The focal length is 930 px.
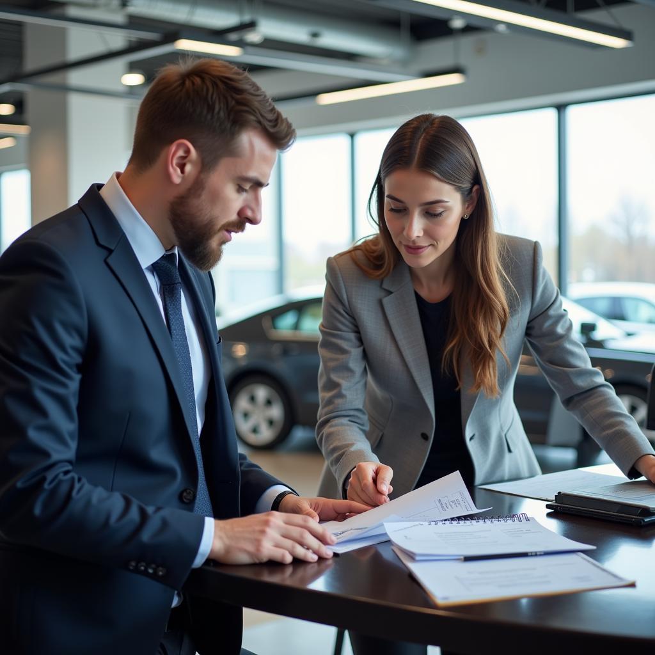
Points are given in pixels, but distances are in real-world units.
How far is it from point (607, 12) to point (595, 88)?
734 mm

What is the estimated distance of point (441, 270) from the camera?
2424 millimetres

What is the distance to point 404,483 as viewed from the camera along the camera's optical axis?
2.28m

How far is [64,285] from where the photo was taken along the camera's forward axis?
1428 millimetres

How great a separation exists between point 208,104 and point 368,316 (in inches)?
35.1

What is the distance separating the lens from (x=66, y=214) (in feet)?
5.13

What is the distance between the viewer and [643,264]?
29.8 ft

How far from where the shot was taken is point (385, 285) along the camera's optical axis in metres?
2.38

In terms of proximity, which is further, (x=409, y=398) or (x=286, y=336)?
(x=286, y=336)

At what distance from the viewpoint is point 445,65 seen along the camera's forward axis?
10180 millimetres

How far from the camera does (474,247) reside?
233 centimetres

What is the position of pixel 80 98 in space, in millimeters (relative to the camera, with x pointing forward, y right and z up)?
(9602, -2538, 2353)

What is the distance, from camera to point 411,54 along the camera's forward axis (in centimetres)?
1052

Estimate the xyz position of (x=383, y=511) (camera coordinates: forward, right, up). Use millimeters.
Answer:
(1741, 104, -343)

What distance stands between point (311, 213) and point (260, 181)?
10.6m

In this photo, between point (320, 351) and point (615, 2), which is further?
point (615, 2)

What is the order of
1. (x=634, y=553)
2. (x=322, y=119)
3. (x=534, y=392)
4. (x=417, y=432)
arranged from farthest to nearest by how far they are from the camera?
(x=322, y=119)
(x=534, y=392)
(x=417, y=432)
(x=634, y=553)

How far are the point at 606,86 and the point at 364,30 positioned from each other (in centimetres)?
275

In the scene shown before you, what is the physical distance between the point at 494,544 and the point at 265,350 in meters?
5.69

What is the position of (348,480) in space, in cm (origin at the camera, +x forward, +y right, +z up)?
(201, 5, -33)

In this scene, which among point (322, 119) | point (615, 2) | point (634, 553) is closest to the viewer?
point (634, 553)

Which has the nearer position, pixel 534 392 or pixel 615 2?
pixel 534 392

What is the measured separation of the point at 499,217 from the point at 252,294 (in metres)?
10.7
